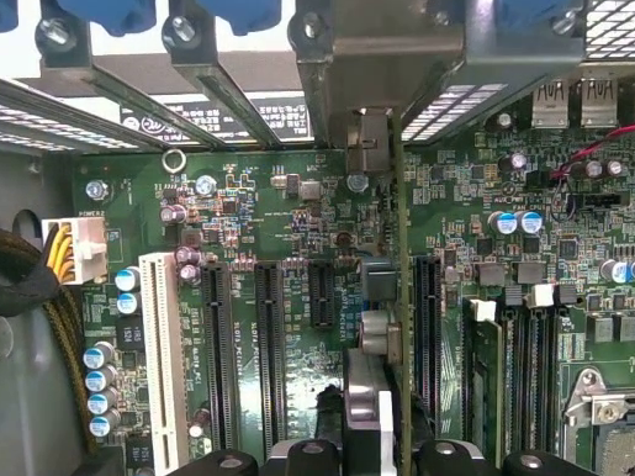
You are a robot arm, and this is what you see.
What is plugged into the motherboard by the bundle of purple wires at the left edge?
The wires there are yellow and black, going into a white connector.
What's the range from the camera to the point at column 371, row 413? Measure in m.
0.114
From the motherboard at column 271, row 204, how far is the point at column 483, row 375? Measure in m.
0.103
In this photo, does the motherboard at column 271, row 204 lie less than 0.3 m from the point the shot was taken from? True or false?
True
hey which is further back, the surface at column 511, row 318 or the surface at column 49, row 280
surface at column 511, row 318
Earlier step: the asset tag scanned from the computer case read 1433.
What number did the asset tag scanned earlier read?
It read 1433.
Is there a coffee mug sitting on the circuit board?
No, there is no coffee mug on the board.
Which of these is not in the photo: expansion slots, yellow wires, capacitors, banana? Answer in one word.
Banana
